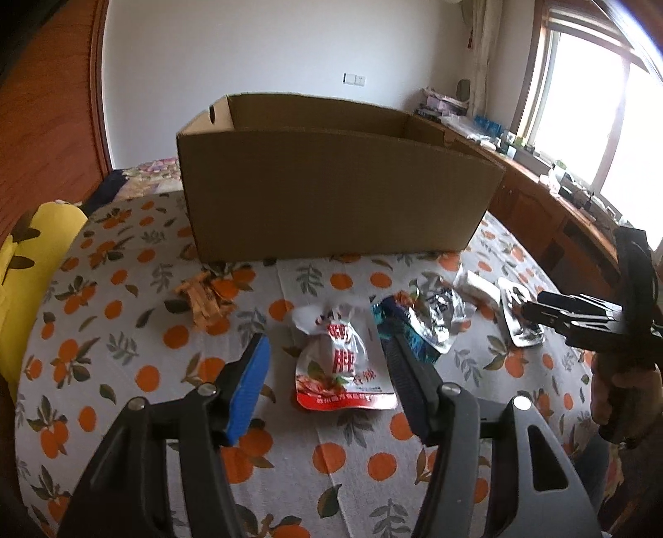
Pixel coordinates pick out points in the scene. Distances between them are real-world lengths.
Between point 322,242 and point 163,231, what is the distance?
180mm

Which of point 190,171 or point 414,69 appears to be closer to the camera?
point 190,171

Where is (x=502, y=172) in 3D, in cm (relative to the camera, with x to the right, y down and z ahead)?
(18.3, -10.7, 20.8)

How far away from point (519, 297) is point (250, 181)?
289 millimetres

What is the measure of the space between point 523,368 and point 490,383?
5.3 centimetres

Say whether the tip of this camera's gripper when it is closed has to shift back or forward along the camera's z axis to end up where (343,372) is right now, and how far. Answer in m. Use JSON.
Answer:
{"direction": "forward", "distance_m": 0.025}

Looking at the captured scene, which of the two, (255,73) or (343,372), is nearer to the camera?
(343,372)

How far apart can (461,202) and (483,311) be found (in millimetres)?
114

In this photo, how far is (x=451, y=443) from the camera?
0.05m

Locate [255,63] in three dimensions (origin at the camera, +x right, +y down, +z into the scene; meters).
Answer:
(-0.507, -1.450, 1.243)

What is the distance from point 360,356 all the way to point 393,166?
145 mm

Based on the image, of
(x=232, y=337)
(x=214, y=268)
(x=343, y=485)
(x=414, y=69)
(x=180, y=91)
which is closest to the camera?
(x=343, y=485)

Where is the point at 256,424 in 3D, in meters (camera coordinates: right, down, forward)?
(-0.044, 0.091, 0.130)

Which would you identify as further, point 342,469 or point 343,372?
point 343,372

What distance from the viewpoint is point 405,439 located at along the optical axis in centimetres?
13.4

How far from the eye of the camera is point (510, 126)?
4.194 feet

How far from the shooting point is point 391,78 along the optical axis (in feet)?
5.05

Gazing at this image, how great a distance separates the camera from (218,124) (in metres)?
0.23

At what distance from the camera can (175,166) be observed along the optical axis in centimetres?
88.9

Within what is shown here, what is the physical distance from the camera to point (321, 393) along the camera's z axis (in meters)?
0.14

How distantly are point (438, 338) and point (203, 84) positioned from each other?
1.97 m

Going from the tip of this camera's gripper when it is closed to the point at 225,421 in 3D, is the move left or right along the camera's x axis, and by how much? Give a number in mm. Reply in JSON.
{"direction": "left", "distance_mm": 31}

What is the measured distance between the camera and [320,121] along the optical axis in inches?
13.40

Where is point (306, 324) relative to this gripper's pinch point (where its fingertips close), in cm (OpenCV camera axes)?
(-1.6, 0.0, 4.3)

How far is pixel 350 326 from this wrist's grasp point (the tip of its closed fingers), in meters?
0.05

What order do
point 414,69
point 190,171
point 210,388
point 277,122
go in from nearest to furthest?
point 210,388 < point 190,171 < point 277,122 < point 414,69

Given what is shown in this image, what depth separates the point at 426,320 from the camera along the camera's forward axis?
0.618 feet
